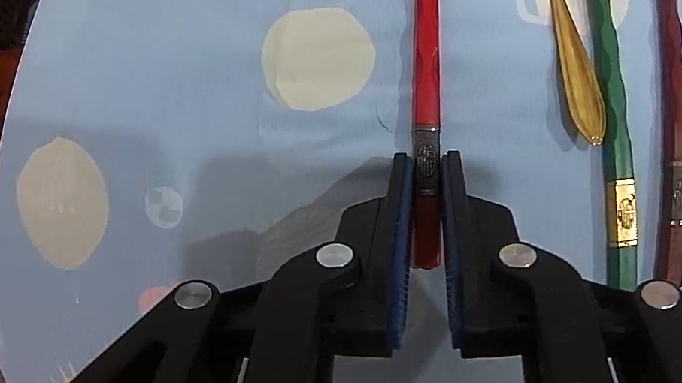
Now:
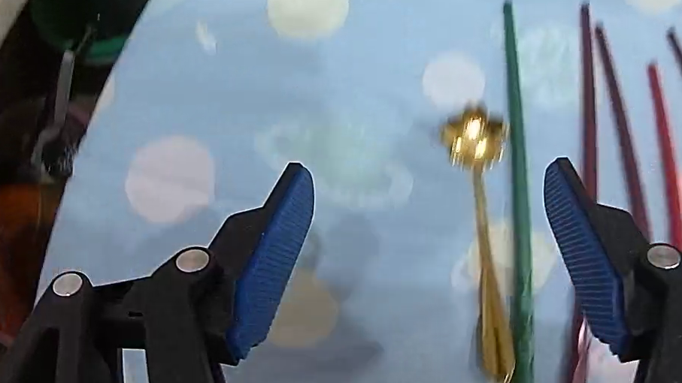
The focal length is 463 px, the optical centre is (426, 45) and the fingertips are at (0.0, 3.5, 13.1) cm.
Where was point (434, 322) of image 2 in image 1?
[500, 60]
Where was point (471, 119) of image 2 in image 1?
out of view
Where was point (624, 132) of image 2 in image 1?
out of view
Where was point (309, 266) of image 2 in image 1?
[343, 2]
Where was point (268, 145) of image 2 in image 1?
out of view
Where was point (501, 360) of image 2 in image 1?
[587, 111]
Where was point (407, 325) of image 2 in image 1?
[467, 64]
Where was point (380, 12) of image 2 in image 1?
out of view
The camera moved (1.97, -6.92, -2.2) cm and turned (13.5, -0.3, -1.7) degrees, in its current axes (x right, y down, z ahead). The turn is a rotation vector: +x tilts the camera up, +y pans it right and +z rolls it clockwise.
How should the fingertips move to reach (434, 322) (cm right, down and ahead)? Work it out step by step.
In image 1: (500, 60)
Lens distortion: too large to triangulate
Estimated depth ≈ 15.7 cm
Right of the camera ≈ 0.3 cm
Down from the camera ≈ 10.8 cm
From the fingertips = (right, down, depth) − fingertips = (0.3, 10.8, 15.7) − (0.0, 3.5, 13.1) = (0.3, 7.3, 2.6) cm
Between the fingers? no
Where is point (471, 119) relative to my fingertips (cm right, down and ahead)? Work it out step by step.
In image 1: out of view, so can't triangulate
Estimated depth ≈ 20.2 cm
Right of the camera = (x − centre x) × depth ÷ focal length = (471 − 426) × 20.2 ÷ 463 = 2.0 cm
Down from the camera = (y − centre y) × depth ÷ focal length = (119 − 45) × 20.2 ÷ 463 = 3.2 cm
From the fingertips = (right, down, depth) − fingertips = (2.0, 3.2, 20.2) − (0.0, 3.5, 13.1) = (2.0, -0.3, 7.1) cm
Between the fingers? no
